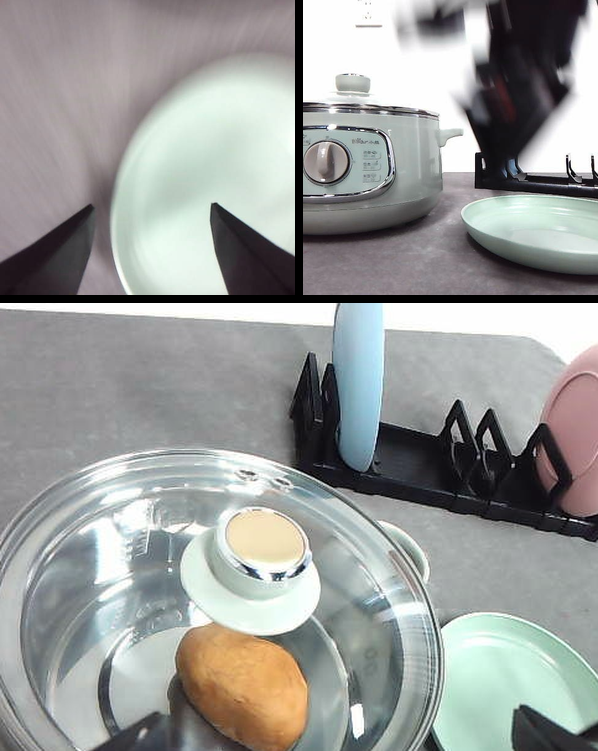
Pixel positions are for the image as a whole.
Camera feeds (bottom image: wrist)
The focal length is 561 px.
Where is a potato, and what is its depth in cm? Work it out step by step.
Pixel: (243, 688)
Opposite edges: (183, 639), (304, 729)
Span in pixels = √((304 − 183)² + (729 − 639)²) = 151 px
True span ≈ 9.2 cm
Distance from the camera = focal length × true span ÷ span in pixels = 561 × 9.2 ÷ 151 = 34.2 cm
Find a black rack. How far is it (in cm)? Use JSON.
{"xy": [432, 459], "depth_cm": 71.0}
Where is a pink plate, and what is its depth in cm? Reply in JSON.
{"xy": [593, 422], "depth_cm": 62.5}
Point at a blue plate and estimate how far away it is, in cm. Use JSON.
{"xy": [358, 373], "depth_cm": 50.9}
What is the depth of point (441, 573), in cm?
60.1
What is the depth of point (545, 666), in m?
0.572
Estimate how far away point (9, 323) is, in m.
0.607
